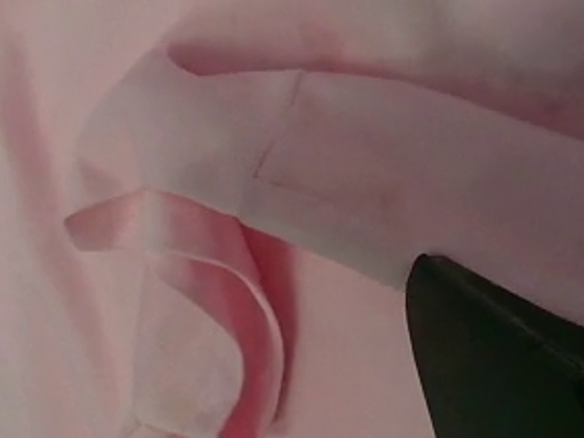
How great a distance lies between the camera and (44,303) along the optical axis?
1.084 feet

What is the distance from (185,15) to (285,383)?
0.369ft

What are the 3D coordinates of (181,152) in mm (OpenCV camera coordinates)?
(-29, -17, 210)

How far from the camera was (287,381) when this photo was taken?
24.3 cm

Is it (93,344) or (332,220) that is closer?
(332,220)

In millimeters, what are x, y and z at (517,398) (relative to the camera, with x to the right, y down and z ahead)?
(27, 22, 105)

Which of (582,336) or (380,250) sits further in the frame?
(380,250)

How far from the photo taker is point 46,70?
288 millimetres

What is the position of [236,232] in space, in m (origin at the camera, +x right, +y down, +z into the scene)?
(-0.016, 0.004, 0.226)

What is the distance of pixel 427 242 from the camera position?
17.1cm

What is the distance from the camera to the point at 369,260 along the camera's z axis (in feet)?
0.582

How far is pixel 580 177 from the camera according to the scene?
163mm

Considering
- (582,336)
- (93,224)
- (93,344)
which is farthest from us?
(93,344)

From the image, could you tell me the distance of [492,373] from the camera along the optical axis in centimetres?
11.3

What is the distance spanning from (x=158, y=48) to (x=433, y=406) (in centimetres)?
14.8

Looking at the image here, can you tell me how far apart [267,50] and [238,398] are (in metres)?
0.099

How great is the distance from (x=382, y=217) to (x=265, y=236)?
2.46 inches

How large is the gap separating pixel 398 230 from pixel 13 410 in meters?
0.268

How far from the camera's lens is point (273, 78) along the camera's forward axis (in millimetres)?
197

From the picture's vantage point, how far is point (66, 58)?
10.92 inches

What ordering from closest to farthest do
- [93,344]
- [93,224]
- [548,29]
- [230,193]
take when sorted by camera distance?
[548,29] → [230,193] → [93,224] → [93,344]

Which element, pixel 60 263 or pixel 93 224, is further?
pixel 60 263

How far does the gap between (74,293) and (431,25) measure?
0.619ft
